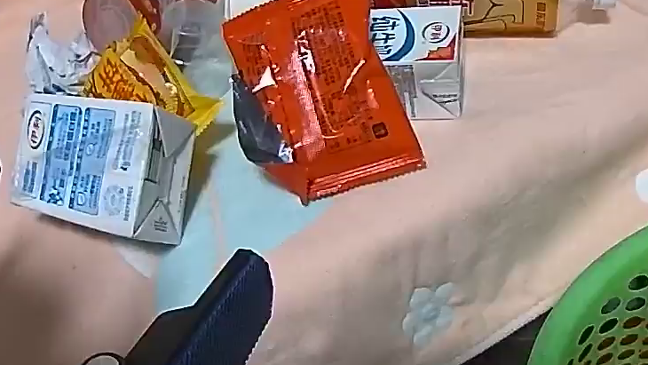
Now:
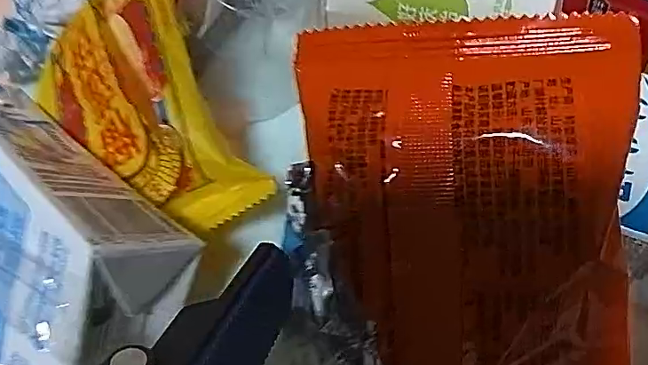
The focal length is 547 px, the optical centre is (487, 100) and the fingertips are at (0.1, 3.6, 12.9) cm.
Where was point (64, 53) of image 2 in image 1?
[95, 83]
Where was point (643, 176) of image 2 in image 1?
[397, 43]
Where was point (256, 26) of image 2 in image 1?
[200, 45]
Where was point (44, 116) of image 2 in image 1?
[101, 97]
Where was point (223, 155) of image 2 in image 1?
[199, 94]
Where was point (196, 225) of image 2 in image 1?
[190, 121]
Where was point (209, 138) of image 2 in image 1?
[191, 88]
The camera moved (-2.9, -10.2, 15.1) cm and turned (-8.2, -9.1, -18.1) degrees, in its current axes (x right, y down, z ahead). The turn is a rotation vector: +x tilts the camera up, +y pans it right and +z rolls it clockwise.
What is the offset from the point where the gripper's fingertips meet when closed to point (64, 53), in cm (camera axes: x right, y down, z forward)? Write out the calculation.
Match in image 1: (95, 83)
Lens distortion: too large to triangulate
Depth ≈ 14.9 cm
Right of the camera ≈ -14.9 cm
Down from the camera ≈ -1.6 cm
Offset = (right, down, depth) - fingertips = (-14.9, -1.6, 14.9) - (0.1, 3.6, 12.9) = (-15.0, -5.2, 2.0) cm
Is that point where the fingertips would close? no
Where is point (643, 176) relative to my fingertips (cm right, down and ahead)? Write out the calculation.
Match in image 1: (397, 43)
Lens distortion: small
With the camera's turn undone = (397, 43) rotated by (8.2, 9.1, 18.1) degrees = (517, -48)
Parallax in y = -48 - 176 = -224 px
Pixels from centre = -48 - 100 = -148 px
Depth = (focal length * move down - pixels from centre * move ahead) / parallax = (547 * (-10.2) - (-148) * 15.1) / (-224) = (-5579.4 - (-2234.8)) / (-224) = -3344.6 / (-224) = 14.9 cm
Right of the camera ≈ 4.4 cm
Down from the camera ≈ 2.2 cm
Offset = (right, down, depth) - fingertips = (4.4, 2.2, 14.9) - (0.1, 3.6, 12.9) = (4.3, -1.4, 2.0) cm
Is that point where the fingertips would close? no
